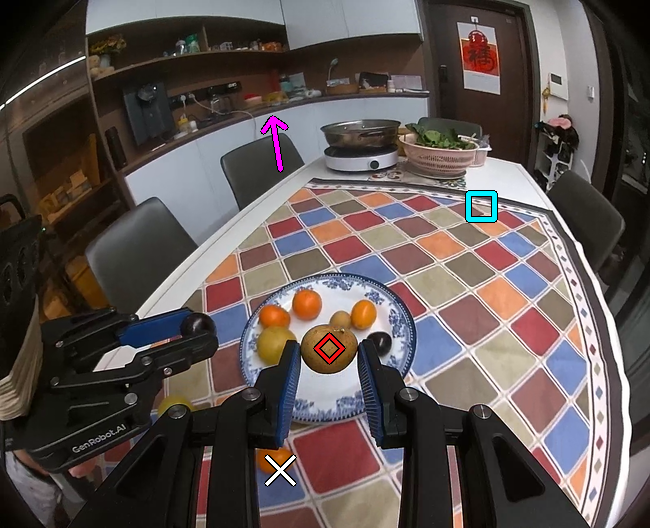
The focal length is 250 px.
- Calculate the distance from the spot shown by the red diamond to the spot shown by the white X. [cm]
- 16.6 cm
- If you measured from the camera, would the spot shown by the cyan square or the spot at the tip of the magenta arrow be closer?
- the spot shown by the cyan square
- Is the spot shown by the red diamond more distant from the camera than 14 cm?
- no
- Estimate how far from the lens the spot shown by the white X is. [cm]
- 18.1 cm
